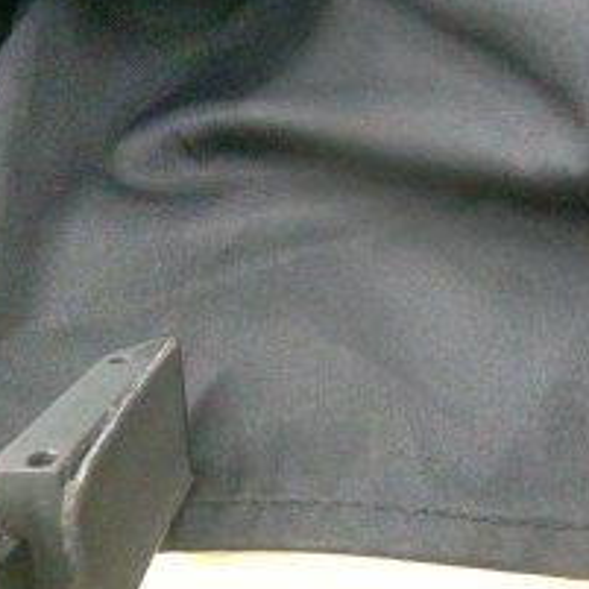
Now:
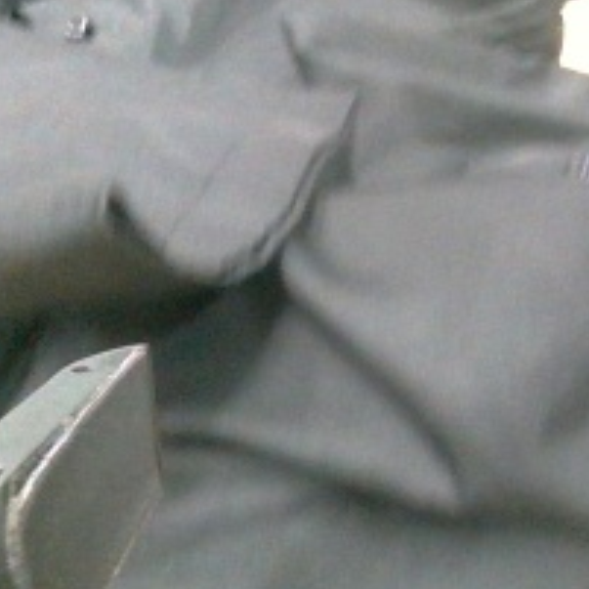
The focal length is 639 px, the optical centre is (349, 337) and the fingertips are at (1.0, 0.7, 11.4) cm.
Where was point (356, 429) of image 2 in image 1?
[434, 99]
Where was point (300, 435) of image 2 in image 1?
[359, 114]
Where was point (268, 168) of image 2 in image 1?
out of view
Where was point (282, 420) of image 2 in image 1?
[336, 101]
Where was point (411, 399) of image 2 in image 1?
[515, 50]
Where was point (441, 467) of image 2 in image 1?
[558, 127]
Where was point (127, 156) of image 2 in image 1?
out of view
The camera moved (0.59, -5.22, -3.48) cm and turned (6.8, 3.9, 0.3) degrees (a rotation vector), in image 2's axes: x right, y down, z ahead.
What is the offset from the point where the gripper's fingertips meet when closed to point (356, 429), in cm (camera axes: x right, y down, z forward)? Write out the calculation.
In image 1: (434, 99)
Lens distortion: small
Without the rotation = (434, 99) rotated by (-6.8, -3.9, -0.3) degrees = (387, 183)
Parallax in y = 183 - 429 = -246 px
Pixels from centre = 183 - 337 = -154 px
Depth = (focal length · move down - pixels from centre · move ahead) / parallax = (639 · (-5.22) - (-154) · (-3.48)) / (-246) = (-3335.58 - 535.92) / (-246) = -3871.5 / (-246) = 15.7 cm
Right of the camera = (x - centre x) · depth / focal length = (356 - 349) · 15.7 / 639 = 0.2 cm
Down from the camera = (y - centre y) · depth / focal length = (429 - 337) · 15.7 / 639 = 2.3 cm
Offset = (right, down, depth) - fingertips = (0.2, 2.3, 15.7) - (1.0, 0.7, 11.4) = (-0.8, 1.6, 4.3) cm
Between the fingers? no
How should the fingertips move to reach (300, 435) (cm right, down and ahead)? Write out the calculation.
In image 1: (359, 114)
Lens distortion: small
Without the rotation = (359, 114) rotated by (-6.8, -3.9, -0.3) degrees = (315, 196)
Parallax in y = 196 - 435 = -239 px
Pixels from centre = 196 - 337 = -141 px
Depth = (focal length · move down - pixels from centre · move ahead) / parallax = (639 · (-5.22) - (-141) · (-3.48)) / (-239) = (-3335.58 - 490.68) / (-239) = -3826.26 / (-239) = 16.0 cm
Right of the camera = (x - centre x) · depth / focal length = (300 - 349) · 16.0 / 639 = -1.2 cm
Down from the camera = (y - centre y) · depth / focal length = (435 - 337) · 16.0 / 639 = 2.5 cm
Offset = (right, down, depth) - fingertips = (-1.2, 2.5, 16.0) - (1.0, 0.7, 11.4) = (-2.2, 1.8, 4.6) cm
Between the fingers? no
